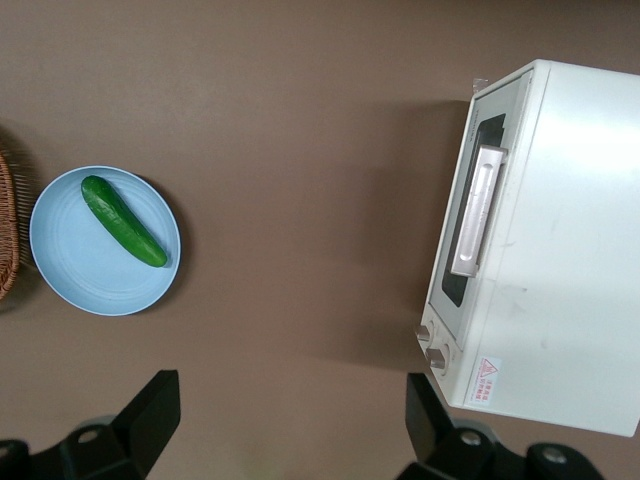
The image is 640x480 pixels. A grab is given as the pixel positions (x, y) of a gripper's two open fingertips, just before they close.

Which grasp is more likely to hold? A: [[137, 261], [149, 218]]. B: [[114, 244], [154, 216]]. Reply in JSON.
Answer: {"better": "B", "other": "off_balance"}

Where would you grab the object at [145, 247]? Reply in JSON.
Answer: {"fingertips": [[111, 238], [151, 214]]}

